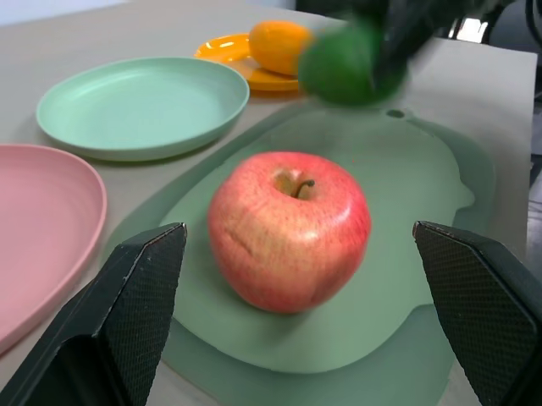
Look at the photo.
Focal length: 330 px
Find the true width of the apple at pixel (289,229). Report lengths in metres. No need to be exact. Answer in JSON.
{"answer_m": 0.08}
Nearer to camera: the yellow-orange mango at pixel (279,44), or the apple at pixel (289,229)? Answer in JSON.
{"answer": "apple"}
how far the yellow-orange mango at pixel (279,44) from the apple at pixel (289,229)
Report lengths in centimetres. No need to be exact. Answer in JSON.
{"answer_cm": 32}
